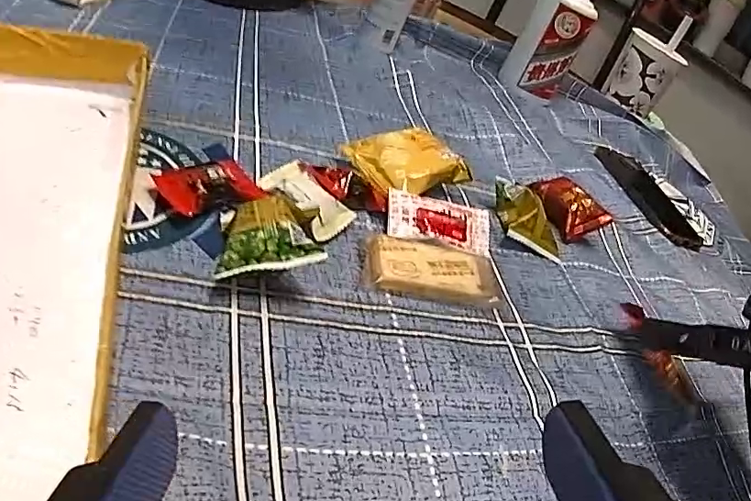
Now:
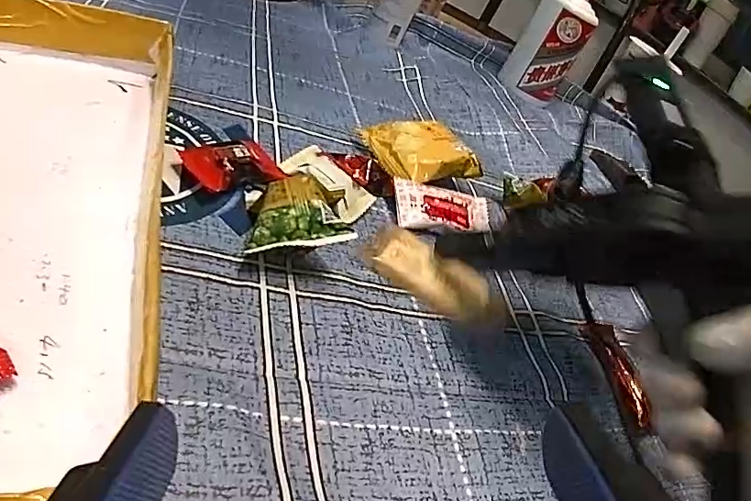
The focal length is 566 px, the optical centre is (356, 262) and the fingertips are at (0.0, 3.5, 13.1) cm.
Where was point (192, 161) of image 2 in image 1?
[166, 186]
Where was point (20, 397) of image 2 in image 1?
out of view
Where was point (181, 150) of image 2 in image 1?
[156, 175]
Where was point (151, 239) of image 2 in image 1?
[121, 268]
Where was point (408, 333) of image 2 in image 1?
[385, 353]
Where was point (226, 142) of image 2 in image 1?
[204, 163]
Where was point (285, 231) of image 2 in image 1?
[254, 255]
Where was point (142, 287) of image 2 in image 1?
[109, 317]
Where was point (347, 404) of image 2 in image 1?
[315, 429]
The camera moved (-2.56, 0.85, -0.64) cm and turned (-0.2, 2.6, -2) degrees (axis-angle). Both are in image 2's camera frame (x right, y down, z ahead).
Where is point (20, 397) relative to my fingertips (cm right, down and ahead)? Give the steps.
Match in image 1: out of view, so can't triangulate
Estimated depth ≈ 17.1 cm
Right of the camera ≈ -11.9 cm
Down from the camera ≈ 4.8 cm
From the fingertips = (right, down, depth) - fingertips = (-11.9, 4.8, 17.1) - (0.0, 3.5, 13.1) = (-11.9, 1.3, 4.0) cm
Is that point where the fingertips would close? no
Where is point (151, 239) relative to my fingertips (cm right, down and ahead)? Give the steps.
Match in image 1: (121, 268)
Lens distortion: too large to triangulate
Estimated depth ≈ 20.4 cm
Right of the camera ≈ -7.8 cm
Down from the camera ≈ -0.9 cm
From the fingertips = (right, down, depth) - fingertips = (-7.8, -0.9, 20.4) - (0.0, 3.5, 13.1) = (-7.8, -4.4, 7.3) cm
Is that point where the fingertips would close? no
